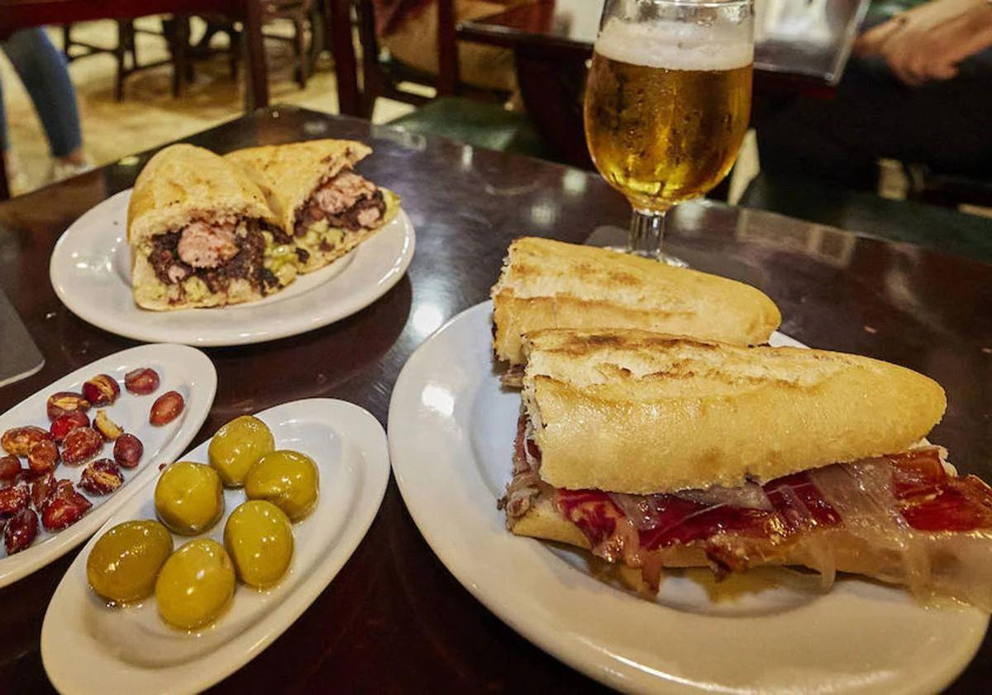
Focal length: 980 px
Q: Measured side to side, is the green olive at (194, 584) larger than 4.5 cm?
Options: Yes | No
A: No
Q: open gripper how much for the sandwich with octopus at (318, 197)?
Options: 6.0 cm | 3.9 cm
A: 6.0 cm
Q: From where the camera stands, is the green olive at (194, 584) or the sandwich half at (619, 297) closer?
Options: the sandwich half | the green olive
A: the green olive
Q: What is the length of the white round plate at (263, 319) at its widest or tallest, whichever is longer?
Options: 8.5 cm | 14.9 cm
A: 14.9 cm
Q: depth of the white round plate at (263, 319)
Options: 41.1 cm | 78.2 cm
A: 41.1 cm
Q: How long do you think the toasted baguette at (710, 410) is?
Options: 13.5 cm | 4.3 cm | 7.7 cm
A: 13.5 cm
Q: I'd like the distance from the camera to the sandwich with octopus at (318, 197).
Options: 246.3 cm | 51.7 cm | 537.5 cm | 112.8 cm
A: 51.7 cm
